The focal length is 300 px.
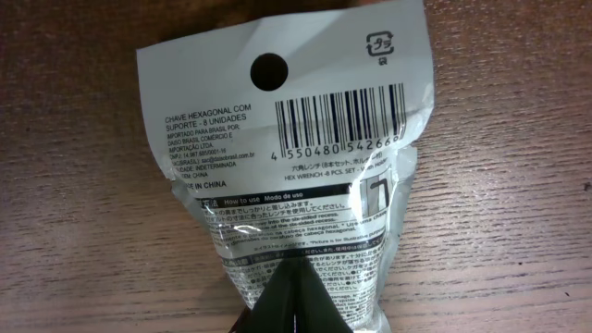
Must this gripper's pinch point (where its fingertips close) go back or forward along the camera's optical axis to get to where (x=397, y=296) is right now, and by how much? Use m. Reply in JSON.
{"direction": "forward", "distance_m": 0.040}

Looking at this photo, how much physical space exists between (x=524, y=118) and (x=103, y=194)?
0.508ft

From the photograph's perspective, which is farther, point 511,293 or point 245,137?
point 511,293

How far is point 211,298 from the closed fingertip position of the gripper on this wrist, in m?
0.061

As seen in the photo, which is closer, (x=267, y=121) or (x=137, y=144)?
(x=267, y=121)

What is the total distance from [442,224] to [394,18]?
83 mm

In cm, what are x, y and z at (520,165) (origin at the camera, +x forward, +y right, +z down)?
(10.9, 8.3, 0.0)

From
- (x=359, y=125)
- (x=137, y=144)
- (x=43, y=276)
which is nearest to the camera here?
(x=359, y=125)

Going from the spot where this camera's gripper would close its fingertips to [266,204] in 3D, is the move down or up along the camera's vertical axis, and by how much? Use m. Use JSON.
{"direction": "up", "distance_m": 0.024}

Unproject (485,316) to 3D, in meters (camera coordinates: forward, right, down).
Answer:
(0.141, 0.091, 0.072)

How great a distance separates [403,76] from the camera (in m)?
0.076

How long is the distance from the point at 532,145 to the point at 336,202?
0.079m

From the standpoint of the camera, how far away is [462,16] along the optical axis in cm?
8.9

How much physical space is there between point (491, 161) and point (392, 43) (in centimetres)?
6.5

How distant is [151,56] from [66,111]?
43 mm

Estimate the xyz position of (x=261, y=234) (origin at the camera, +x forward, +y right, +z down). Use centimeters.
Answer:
(8.7, -0.9, 2.0)

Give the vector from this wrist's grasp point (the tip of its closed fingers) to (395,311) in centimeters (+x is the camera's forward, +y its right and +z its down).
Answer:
(4.4, 4.8, 3.3)

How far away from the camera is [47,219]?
119 mm

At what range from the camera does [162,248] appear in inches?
4.89

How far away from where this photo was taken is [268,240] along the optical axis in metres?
0.087

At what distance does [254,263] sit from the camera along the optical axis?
0.297 feet

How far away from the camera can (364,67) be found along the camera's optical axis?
76mm

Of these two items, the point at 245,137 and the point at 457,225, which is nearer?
the point at 245,137

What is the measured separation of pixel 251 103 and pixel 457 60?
67 millimetres

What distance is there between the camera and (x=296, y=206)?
84 mm

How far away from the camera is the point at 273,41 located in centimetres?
7.7

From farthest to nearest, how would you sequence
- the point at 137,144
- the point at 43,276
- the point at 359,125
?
the point at 43,276 → the point at 137,144 → the point at 359,125
